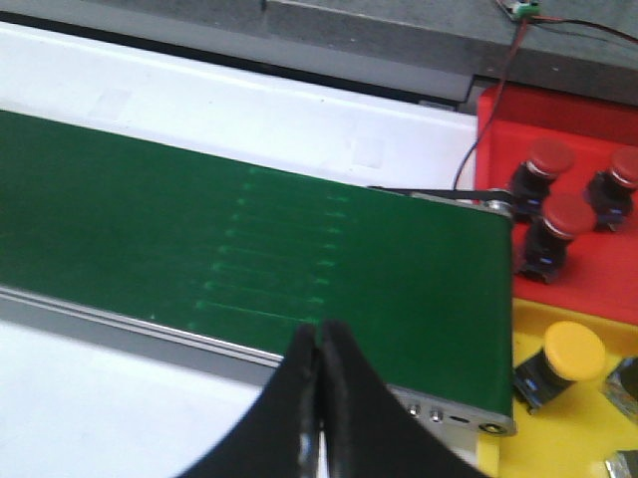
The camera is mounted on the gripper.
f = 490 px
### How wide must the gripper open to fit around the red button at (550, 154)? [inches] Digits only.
1.4

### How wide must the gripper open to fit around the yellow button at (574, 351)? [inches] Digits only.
1.4

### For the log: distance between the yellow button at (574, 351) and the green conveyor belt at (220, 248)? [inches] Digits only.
9.3

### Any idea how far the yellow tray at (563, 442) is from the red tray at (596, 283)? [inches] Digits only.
5.6

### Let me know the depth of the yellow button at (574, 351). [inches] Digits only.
11.9

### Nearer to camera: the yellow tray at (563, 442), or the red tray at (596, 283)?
yellow tray

